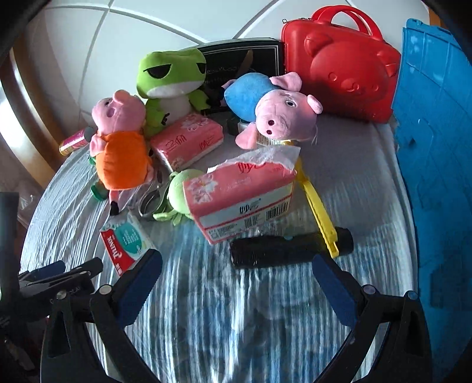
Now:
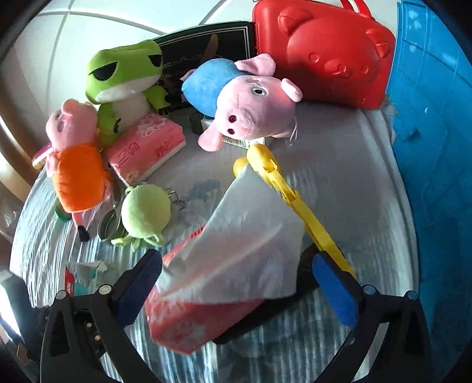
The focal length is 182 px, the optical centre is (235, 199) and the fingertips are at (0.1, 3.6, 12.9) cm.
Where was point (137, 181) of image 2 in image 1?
[180, 168]
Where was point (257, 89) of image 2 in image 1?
[289, 101]
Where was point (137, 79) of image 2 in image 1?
[186, 81]
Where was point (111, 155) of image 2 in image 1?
[158, 143]
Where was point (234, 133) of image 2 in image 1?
[272, 133]
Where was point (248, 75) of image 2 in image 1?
[280, 89]
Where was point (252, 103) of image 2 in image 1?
[286, 112]
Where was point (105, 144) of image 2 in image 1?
[148, 134]
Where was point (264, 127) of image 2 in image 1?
[294, 131]
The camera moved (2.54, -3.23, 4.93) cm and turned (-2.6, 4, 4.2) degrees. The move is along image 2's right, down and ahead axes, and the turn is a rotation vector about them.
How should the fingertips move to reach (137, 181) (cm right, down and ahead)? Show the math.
In image 1: (180, 168)
Lens distortion: too large to triangulate
Estimated depth ≈ 24.0 cm
Right of the camera ≈ -14.5 cm
Down from the camera ≈ -2.6 cm
From the fingertips = (right, down, depth) - fingertips = (-14.5, -2.6, 24.0) - (0.1, 3.6, 12.9) = (-14.6, -6.2, 11.1) cm
Between the fingers? no
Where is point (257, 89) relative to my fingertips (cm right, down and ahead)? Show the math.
In image 1: (289, 101)
Lens distortion: too large to triangulate
Estimated depth ≈ 16.6 cm
Right of the camera ≈ 2.2 cm
Down from the camera ≈ -11.7 cm
From the fingertips = (right, down, depth) - fingertips = (2.2, -11.7, 16.6) - (0.1, 3.6, 12.9) = (2.1, -15.3, 3.7) cm
Between the fingers? no
